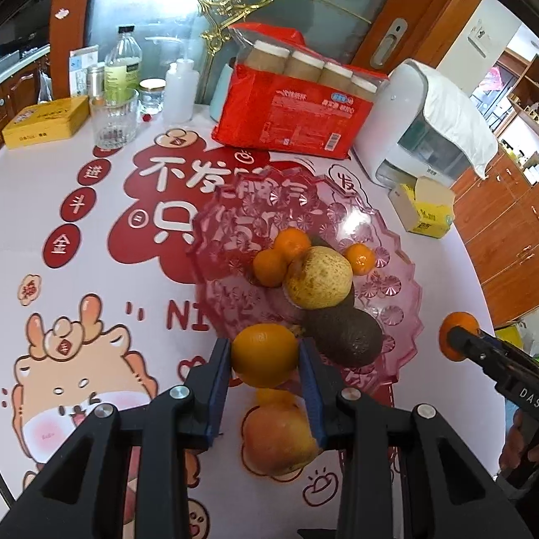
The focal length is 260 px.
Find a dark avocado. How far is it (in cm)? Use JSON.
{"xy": [346, 333], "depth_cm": 21.3}
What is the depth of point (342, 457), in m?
0.226
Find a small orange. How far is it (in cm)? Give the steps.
Pixel: (360, 257)
Opposite edges: (352, 244), (368, 272)
Apparent size = √((368 - 352)² + (272 - 244)²) = 32 px
Actual size ≈ 3.9 cm
Depth = focal length × actual size / apparent size = 260 × 3.9 / 32 = 31.7 cm
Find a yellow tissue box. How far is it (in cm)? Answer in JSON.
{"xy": [424, 208], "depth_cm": 42.2}
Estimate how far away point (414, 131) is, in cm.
35.5
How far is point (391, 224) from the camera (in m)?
0.444
